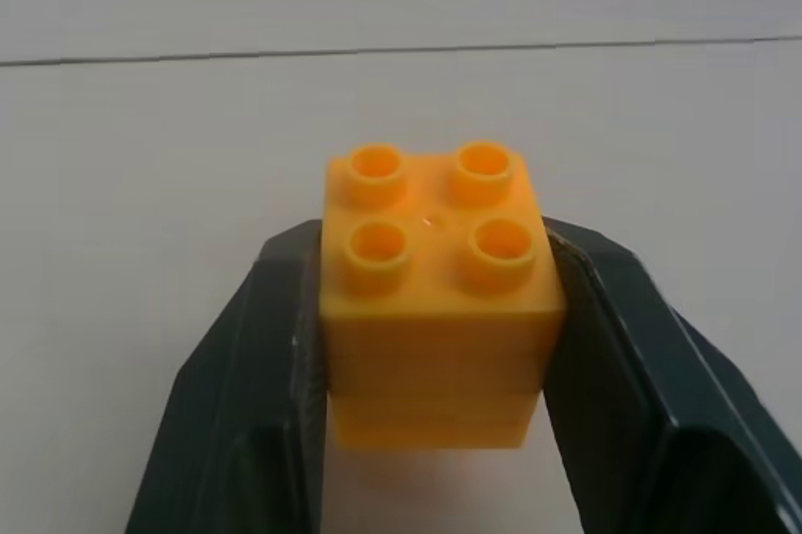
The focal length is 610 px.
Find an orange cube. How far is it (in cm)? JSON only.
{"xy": [438, 285], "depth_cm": 7.7}
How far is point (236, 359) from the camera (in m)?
0.06
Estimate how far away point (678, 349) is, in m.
0.06
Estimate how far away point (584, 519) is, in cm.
7.2
